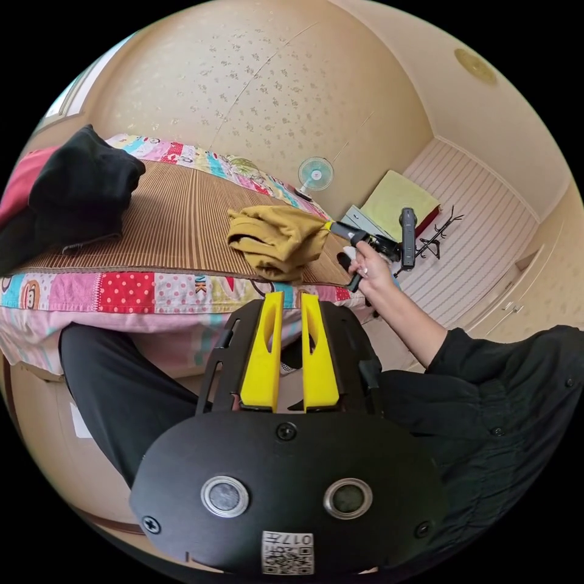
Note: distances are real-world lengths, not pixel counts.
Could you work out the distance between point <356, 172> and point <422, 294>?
6.7 feet
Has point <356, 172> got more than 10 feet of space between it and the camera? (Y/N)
N
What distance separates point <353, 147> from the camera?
5.4 feet
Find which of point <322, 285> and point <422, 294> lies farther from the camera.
point <422, 294>
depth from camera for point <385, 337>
7.3 feet
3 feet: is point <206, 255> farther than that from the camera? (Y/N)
N
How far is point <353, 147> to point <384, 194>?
3.0 feet
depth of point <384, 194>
7.2 feet
